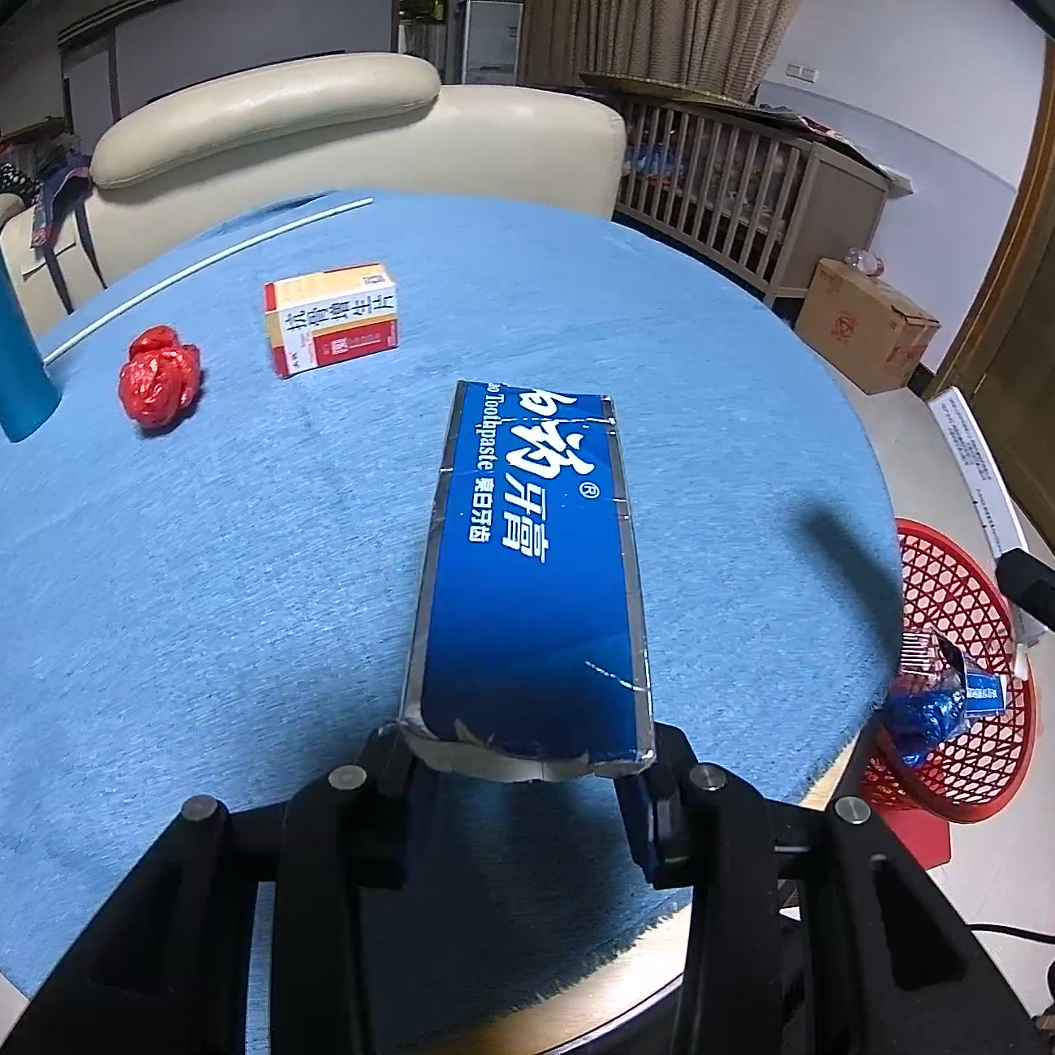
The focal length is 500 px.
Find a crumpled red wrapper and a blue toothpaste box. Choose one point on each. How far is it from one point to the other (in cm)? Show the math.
Crumpled red wrapper: at (161, 385), depth ≈ 21.7 cm
Blue toothpaste box: at (534, 585), depth ≈ 8.5 cm
Gap in the image plane ≈ 22.9 cm
Depth gap = 21.7 - 8.5 = 13.2 cm
Distance = sqrt(gap in the image plane^2 + depth gap^2) = sqrt(22.9^2 + 13.2^2) = 26.4 cm
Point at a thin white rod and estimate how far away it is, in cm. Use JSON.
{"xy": [195, 269], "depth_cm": 41.3}
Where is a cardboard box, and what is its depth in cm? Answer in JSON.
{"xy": [866, 324], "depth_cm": 139.2}
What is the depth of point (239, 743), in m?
0.152
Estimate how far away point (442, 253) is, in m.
0.411
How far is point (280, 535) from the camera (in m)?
0.207
